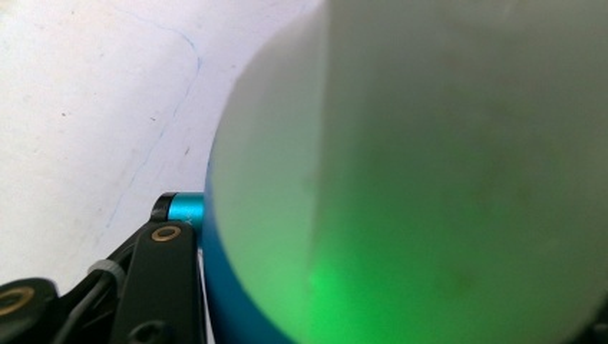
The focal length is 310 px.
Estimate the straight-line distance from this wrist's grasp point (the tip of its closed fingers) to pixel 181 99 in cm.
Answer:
18.6

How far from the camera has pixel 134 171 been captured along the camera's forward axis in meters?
0.236

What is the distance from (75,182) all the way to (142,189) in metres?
0.052

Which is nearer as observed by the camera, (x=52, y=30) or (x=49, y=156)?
(x=49, y=156)

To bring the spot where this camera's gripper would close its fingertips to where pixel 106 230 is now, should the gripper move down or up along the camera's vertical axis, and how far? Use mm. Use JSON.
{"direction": "down", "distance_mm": 35}

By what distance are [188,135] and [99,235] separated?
97 mm

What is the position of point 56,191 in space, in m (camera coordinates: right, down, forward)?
(-0.186, 0.014, 0.232)

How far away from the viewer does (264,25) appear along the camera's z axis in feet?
0.871

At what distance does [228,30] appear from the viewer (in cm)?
26.4

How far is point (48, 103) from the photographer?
0.814 feet

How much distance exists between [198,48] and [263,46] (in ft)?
0.179

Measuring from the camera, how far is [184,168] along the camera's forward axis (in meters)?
0.237

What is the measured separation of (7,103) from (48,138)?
0.152 ft

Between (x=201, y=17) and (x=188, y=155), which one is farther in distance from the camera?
(x=201, y=17)

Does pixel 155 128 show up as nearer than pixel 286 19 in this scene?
Yes

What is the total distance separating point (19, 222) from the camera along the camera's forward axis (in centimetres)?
22.6

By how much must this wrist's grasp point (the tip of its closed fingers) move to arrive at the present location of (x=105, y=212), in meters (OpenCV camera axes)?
(-0.157, 0.023, 0.115)

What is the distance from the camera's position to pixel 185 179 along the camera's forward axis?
0.771ft

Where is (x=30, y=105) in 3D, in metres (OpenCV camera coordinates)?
(-0.219, -0.054, 0.247)

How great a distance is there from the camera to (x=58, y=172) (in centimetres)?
23.5

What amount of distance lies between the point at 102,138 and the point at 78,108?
0.034 m

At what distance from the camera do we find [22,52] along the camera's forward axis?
0.258 metres

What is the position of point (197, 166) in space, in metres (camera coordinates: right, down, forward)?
(-0.082, -0.004, 0.237)

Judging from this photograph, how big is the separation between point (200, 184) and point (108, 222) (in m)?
0.072
